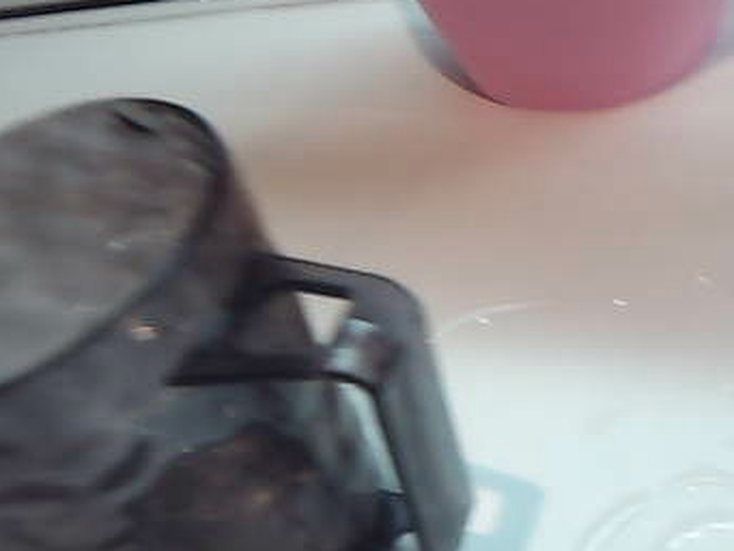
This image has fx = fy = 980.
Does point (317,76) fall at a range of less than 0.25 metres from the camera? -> no
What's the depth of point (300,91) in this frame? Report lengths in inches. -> 14.7 inches, roughly.
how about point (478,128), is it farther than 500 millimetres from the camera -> no
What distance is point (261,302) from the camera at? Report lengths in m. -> Its depth is about 0.156 metres.
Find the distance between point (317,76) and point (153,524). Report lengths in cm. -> Straight line: 25.1 centimetres.
